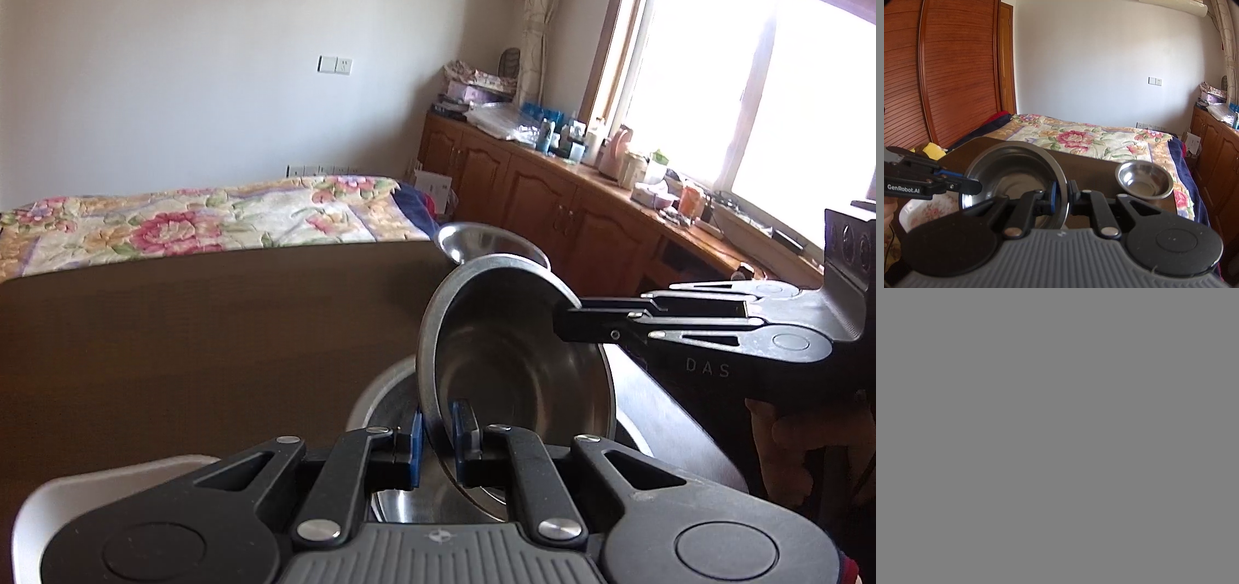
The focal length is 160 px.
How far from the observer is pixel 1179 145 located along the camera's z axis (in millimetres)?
1061

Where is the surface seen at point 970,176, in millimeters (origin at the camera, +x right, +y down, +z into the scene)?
(-108, 36, 169)

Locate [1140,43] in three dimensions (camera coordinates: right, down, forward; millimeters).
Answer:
(950, -1229, 1546)

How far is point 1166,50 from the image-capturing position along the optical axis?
1.451 metres

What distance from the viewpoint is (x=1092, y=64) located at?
6.176ft

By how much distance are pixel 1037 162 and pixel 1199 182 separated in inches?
73.22

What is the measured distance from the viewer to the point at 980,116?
121.6 cm

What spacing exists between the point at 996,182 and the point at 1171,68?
7.166ft

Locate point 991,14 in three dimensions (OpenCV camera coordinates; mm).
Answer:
(-605, -1124, 971)

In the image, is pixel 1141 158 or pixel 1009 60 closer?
pixel 1141 158

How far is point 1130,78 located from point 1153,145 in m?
1.088

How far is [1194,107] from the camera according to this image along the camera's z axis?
1562 mm

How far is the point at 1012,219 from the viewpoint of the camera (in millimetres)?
66

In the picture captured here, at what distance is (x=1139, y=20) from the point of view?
1401 millimetres

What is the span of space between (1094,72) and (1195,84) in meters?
1.359

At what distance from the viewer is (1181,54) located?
1386 mm

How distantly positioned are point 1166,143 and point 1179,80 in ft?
3.713

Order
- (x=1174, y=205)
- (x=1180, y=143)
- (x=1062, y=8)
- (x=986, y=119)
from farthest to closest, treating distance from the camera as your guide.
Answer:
(x=1062, y=8) → (x=986, y=119) → (x=1180, y=143) → (x=1174, y=205)

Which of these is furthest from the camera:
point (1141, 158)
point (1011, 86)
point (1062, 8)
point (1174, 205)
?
point (1011, 86)

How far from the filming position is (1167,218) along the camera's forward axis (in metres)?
0.056

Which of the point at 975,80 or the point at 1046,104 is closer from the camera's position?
the point at 975,80

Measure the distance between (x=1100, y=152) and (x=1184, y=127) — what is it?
5.164ft

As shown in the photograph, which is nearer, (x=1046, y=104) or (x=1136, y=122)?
(x=1136, y=122)
